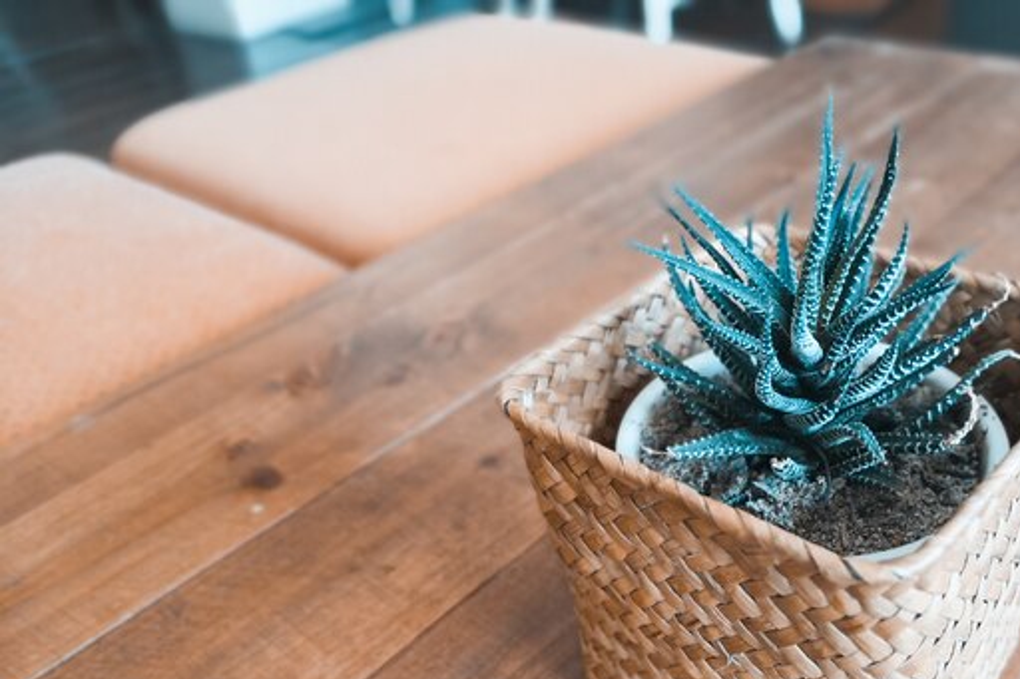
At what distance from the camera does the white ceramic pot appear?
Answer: 0.499 metres
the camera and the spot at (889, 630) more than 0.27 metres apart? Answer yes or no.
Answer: yes
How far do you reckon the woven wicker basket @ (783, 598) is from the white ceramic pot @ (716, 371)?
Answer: 0.107 metres
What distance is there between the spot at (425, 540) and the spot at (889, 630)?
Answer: 0.208 metres
